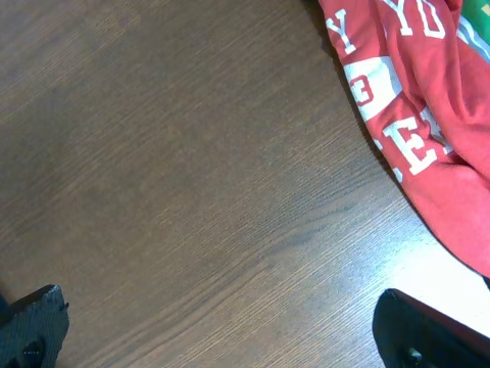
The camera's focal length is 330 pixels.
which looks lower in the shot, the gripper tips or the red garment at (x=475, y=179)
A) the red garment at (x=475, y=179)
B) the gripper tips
B)

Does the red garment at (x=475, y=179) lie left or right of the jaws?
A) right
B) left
A)

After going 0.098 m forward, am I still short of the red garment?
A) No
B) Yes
B)

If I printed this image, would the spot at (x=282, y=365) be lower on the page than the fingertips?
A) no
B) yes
B)

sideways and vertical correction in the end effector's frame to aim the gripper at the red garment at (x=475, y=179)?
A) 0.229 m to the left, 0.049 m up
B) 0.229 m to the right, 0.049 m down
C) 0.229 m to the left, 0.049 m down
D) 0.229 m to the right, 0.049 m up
B)

